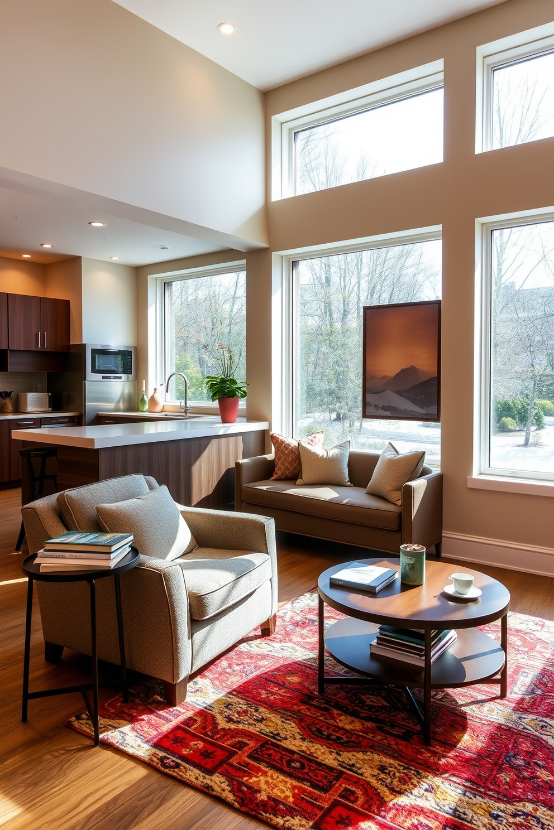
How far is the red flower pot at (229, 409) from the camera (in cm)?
487.9
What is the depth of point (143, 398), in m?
6.852
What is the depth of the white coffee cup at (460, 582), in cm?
212.7
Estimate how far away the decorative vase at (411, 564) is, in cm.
227.1
